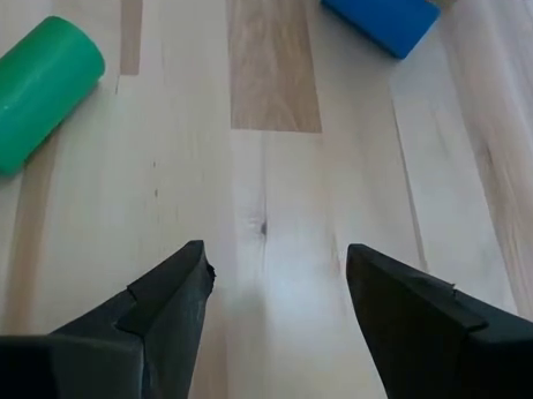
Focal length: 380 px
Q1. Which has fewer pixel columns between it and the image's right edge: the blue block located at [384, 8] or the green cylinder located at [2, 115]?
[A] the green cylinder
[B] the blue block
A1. B

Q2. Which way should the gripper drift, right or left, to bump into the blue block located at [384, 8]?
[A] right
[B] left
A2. A

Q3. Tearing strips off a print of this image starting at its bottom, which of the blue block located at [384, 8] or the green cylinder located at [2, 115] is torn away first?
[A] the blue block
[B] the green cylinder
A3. B

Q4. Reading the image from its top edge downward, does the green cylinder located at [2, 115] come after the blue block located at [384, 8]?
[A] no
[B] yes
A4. B

